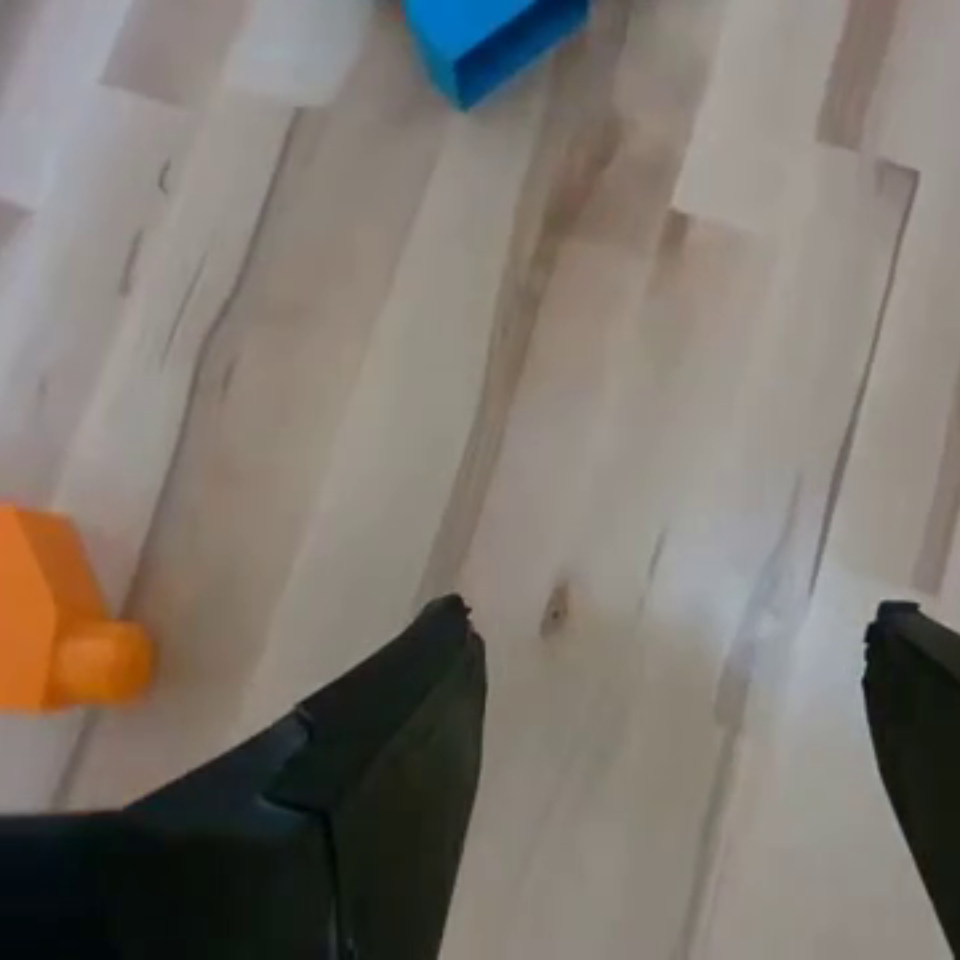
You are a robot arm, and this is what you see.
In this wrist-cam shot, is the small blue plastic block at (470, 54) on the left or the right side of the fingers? Left
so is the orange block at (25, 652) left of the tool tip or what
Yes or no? Yes
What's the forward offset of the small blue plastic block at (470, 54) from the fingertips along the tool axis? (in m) 0.251 metres
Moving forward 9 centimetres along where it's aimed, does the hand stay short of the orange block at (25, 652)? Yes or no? Yes
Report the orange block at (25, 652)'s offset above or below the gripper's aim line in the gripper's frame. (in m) Down: 0.080 metres
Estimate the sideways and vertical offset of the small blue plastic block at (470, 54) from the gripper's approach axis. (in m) Left: 0.058 metres; up: 0.097 metres
